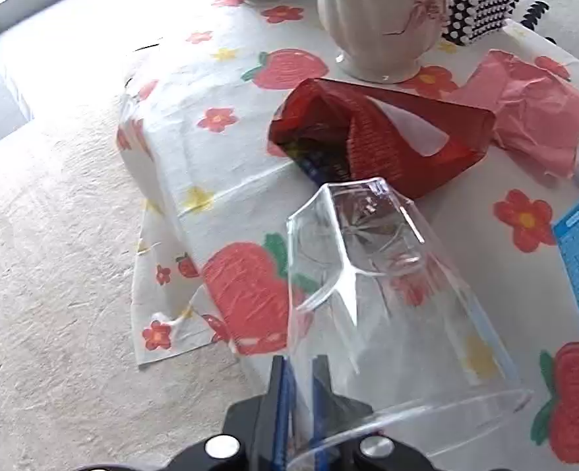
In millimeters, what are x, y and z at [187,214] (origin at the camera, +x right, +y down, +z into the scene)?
(-73, -16, 284)

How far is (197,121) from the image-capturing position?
0.34m

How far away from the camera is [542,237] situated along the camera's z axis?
255 millimetres

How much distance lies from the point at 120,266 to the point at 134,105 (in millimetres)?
428

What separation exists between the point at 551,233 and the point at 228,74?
327 mm

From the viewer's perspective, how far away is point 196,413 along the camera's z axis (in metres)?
0.58

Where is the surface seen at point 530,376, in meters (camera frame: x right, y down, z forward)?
(0.144, 0.082, 0.200)

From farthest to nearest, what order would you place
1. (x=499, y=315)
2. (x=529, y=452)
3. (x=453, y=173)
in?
(x=453, y=173)
(x=499, y=315)
(x=529, y=452)

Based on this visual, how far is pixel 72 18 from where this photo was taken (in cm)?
162.3

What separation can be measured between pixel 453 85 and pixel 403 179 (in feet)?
0.64

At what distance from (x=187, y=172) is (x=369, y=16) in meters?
0.19

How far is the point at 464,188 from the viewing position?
0.28 meters

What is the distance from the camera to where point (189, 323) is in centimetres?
65.9

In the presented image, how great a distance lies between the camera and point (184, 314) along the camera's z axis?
2.191 feet

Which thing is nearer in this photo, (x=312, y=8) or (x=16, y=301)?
(x=312, y=8)

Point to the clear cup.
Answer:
(383, 303)

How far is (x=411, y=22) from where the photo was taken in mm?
288

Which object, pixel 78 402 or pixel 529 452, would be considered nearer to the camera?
pixel 529 452
